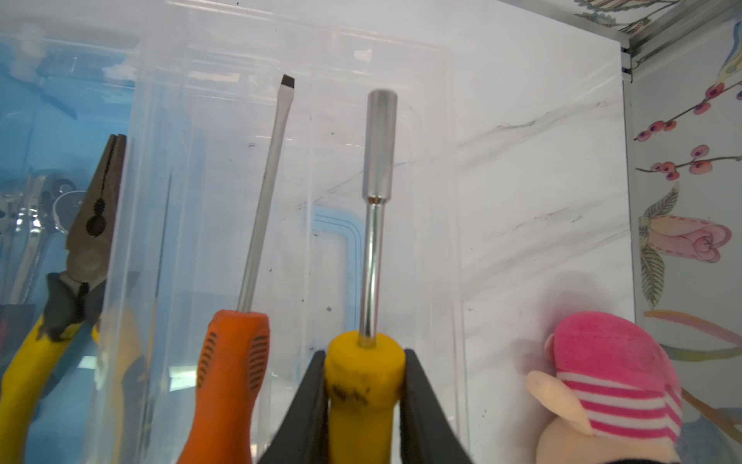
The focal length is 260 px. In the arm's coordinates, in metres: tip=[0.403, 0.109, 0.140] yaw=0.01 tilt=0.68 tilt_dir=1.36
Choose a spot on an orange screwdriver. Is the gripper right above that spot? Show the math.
Orange screwdriver: at (237, 361)
Going straight down, the gripper lands at: (358, 367)
Error right in the image ≈ -0.041 m
Error up in the image ≈ 0.004 m
Image right, in the arm's axes = (cos(yaw), sin(yaw)) = (cos(0.01), sin(0.01)) = (1.000, 0.010)
Image up, in the arm's axes = (-sin(yaw), cos(yaw)) = (-0.010, 1.000)
Move = error right × image right + error up × image up = -0.041 × (1.000, 0.010) + 0.004 × (-0.010, 1.000) = (-0.041, 0.004) m
Target = tip + move = (0.403, 0.109) + (-0.041, 0.004) = (0.362, 0.113) m
Distance to move = √((-0.041)² + 0.004²) = 0.041 m
Lined up (within 0.02 m)? 0.041 ≥ 0.02, so no
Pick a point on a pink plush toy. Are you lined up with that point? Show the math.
Pink plush toy: at (614, 373)
Going straight down, the gripper lands at: (358, 367)
Error right in the image ≈ 0.208 m
Error up in the image ≈ -0.038 m
Image right, in the arm's axes = (cos(yaw), sin(yaw)) = (cos(0.01), sin(0.01)) = (1.000, 0.010)
Image up, in the arm's axes = (-sin(yaw), cos(yaw)) = (-0.010, 1.000)
Move = error right × image right + error up × image up = 0.208 × (1.000, 0.010) + (-0.038) × (-0.010, 1.000) = (0.208, -0.036) m
Target = tip + move = (0.403, 0.109) + (0.208, -0.036) = (0.611, 0.073) m
Distance to move = √(0.208² + (-0.036)²) = 0.211 m
Lined up (within 0.02 m)? 0.211 ≥ 0.02, so no
